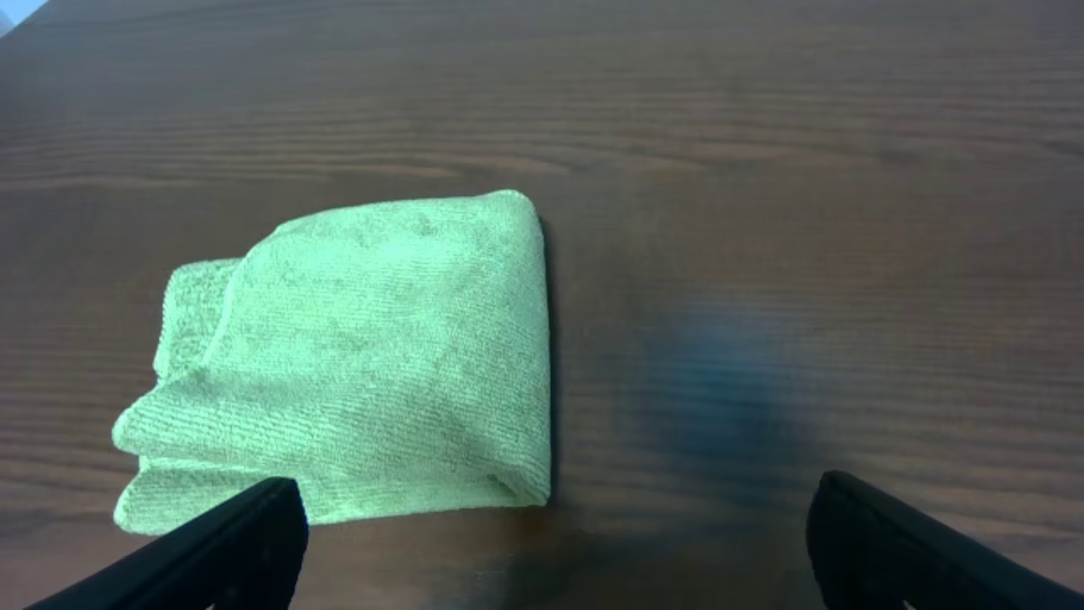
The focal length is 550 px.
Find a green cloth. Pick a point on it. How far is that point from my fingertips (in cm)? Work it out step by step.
Where the fingertips would meet: at (541, 500), depth: about 9.5 cm
Green cloth: at (351, 358), depth: about 19.2 cm
Forward = object depth - fingertip depth = 19.2 - 9.5 = 9.7 cm
Right of the fingertips: about -6.8 cm
Down from the fingertips: about -1.5 cm
Total distance = sqrt(forward^2 + right^2 + down^2) = sqrt(9.7^2 + (-6.8)^2 + (-1.5)^2) = 11.9 cm
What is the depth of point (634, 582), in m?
0.177
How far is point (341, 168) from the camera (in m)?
0.318
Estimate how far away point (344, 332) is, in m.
0.202
